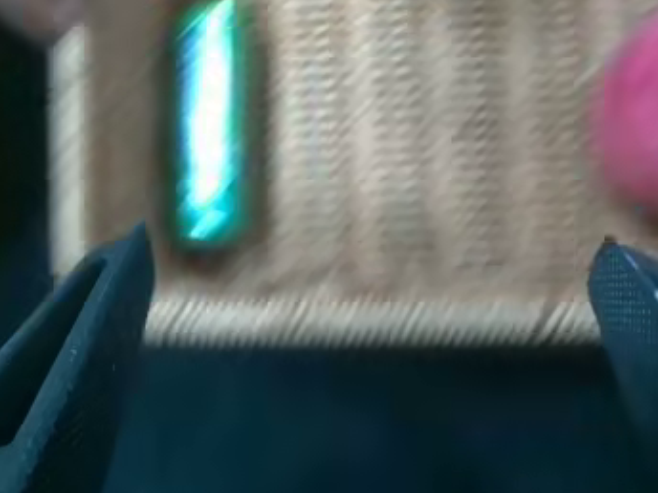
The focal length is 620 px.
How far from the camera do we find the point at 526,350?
0.23 meters

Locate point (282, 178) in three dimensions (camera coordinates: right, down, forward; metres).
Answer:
(-0.018, -0.025, 0.237)

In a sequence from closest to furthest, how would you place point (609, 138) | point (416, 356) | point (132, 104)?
1. point (609, 138)
2. point (132, 104)
3. point (416, 356)

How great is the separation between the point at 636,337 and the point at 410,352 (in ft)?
0.40

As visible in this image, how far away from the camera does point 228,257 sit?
237 mm

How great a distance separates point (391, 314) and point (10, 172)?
0.18m

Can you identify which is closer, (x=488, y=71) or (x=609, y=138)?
(x=609, y=138)

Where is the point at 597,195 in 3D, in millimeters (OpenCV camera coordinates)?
(96, -18, 224)

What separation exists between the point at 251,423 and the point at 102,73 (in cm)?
13.4

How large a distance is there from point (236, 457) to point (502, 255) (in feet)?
0.41

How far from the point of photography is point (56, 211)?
250 millimetres

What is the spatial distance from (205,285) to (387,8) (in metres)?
0.12

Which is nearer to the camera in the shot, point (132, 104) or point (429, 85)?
point (132, 104)

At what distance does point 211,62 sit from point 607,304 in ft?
0.51

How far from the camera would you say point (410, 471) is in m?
0.23

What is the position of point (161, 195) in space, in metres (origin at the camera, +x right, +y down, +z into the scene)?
(-0.059, -0.018, 0.220)

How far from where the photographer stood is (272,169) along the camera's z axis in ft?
0.78

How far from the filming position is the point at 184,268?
233 mm

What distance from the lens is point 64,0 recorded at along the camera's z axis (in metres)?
0.18

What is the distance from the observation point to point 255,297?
0.765ft

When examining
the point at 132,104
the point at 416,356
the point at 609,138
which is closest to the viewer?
the point at 609,138

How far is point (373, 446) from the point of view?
0.750ft

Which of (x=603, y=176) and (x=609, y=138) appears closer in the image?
(x=609, y=138)
